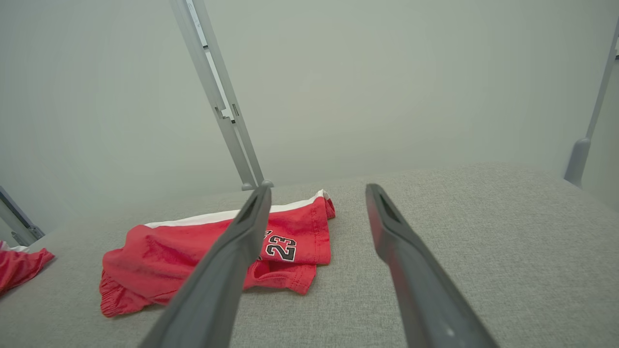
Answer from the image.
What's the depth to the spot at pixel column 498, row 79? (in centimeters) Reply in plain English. Somewhere near 59.0 cm.
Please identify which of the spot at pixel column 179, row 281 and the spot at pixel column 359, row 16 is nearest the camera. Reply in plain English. Looks like the spot at pixel column 179, row 281.
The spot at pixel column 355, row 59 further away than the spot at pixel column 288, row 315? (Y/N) Y
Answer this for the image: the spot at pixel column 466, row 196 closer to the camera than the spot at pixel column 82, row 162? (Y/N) Y
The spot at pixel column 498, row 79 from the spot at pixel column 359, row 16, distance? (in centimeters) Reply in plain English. The distance is about 38.6 cm.
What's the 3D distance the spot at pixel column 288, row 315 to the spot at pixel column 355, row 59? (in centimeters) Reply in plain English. roughly 59.2 cm
